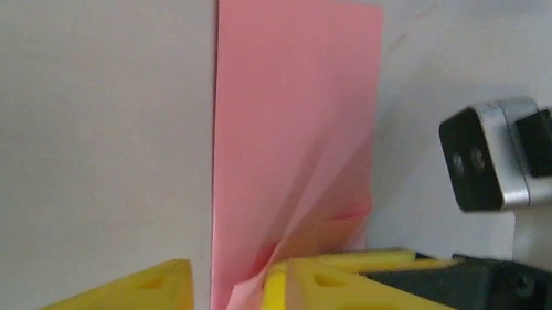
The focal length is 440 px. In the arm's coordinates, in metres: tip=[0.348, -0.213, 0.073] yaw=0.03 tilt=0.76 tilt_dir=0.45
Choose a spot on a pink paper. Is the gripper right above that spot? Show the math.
Pink paper: at (298, 65)
Spot straight below the gripper: (123, 212)
Offset right in the picture ≈ 0.076 m
Offset up in the picture ≈ 0.043 m
Picture right, in the arm's axes = (cos(yaw), sin(yaw)) = (cos(0.03), sin(0.03)) = (1.000, 0.030)
Picture up, in the arm's axes = (-sin(yaw), cos(yaw)) = (-0.030, 1.000)
Move = offset right * picture right + offset up * picture up = 0.076 * (1.000, 0.030) + 0.043 * (-0.030, 1.000) = (0.075, 0.045) m
New position = tip + move = (0.348, -0.213) + (0.075, 0.045) = (0.423, -0.168) m
Length of the move = sqrt(0.075^2 + 0.045^2) = 0.087 m
Lined up (within 0.02 m)? 0.087 >= 0.02, so no
